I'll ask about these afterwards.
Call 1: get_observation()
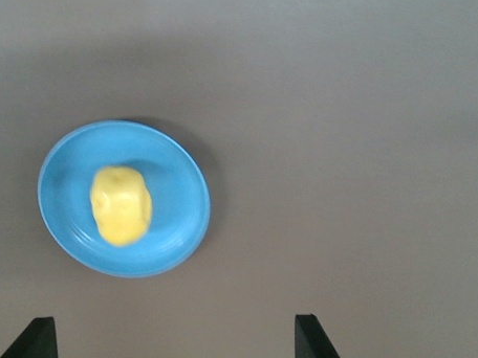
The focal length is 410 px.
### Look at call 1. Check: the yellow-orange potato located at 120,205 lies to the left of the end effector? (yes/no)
yes

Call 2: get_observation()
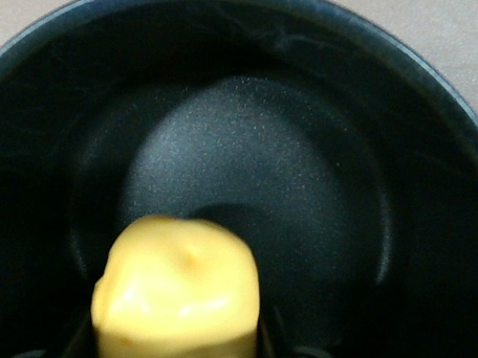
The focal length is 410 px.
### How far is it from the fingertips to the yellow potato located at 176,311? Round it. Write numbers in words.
four centimetres

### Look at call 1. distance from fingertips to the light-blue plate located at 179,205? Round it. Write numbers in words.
thirty-two centimetres

